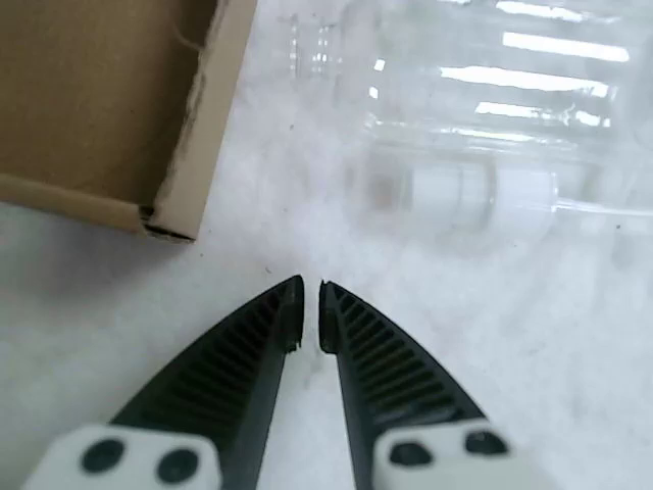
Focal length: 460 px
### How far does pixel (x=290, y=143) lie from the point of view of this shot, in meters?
~0.145 meters

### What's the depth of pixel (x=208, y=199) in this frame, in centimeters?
~14.1 centimeters

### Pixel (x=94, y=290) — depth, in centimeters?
~13.6 centimeters

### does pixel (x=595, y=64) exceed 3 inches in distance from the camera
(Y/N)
Y

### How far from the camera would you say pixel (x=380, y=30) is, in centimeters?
~14.8 centimeters

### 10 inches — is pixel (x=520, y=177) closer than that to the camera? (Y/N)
Y

